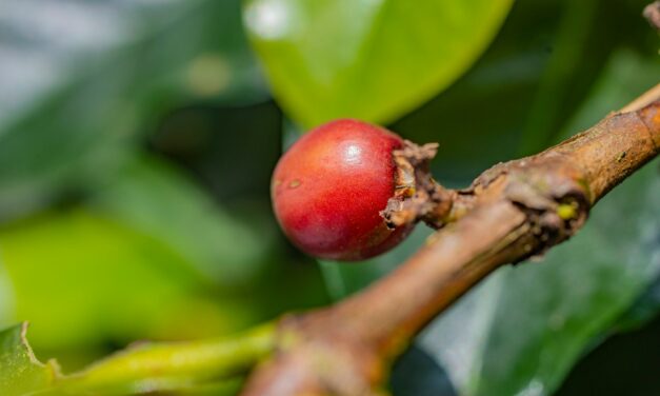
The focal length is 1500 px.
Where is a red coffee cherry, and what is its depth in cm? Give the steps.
Position in the image: (338, 191)
Edge pixels: (330, 258), (347, 119)
Span in pixels = sqrt((347 - 330)**2 + (258 - 119)**2) = 140 px
Real span ~ 1.4 cm
Depth = focal length * real span / span in pixels = 1500 * 1.4 / 140 = 15.0 cm
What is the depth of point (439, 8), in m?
0.18
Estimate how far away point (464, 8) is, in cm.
17.4
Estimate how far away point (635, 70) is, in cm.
18.4
